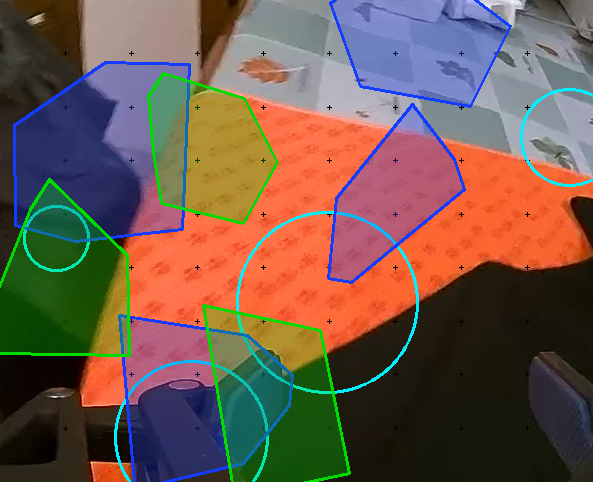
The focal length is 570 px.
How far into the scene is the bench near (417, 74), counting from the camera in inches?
23.1
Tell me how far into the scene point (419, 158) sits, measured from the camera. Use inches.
18.7
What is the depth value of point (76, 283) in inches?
18.4
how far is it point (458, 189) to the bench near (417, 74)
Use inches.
7.5
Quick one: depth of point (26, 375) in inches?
17.7
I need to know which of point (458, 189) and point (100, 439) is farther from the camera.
point (458, 189)
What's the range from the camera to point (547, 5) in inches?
36.9
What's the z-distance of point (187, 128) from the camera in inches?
17.1
